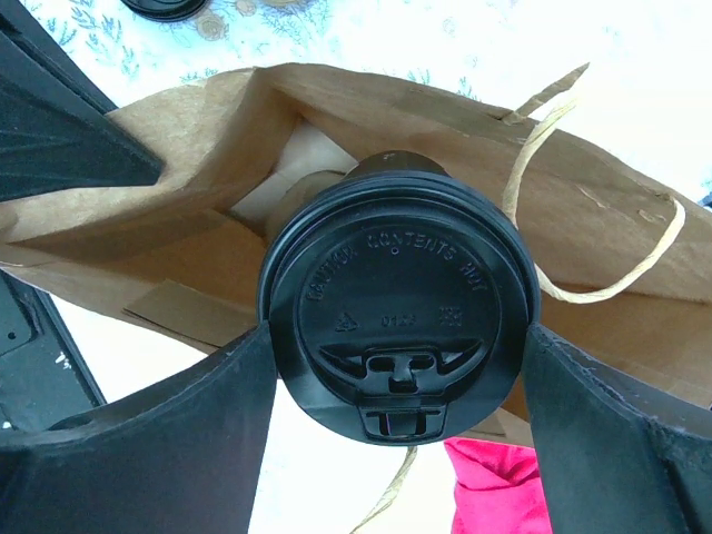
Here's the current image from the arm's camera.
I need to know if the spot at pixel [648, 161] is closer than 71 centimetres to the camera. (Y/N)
Y

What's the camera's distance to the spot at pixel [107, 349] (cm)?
44.9 centimetres

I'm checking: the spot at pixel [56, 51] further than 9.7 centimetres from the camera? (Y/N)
Y

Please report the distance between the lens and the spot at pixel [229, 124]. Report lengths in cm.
19.0 centimetres

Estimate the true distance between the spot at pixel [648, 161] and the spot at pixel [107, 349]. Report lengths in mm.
601 millimetres

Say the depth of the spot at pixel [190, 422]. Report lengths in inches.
3.2 inches

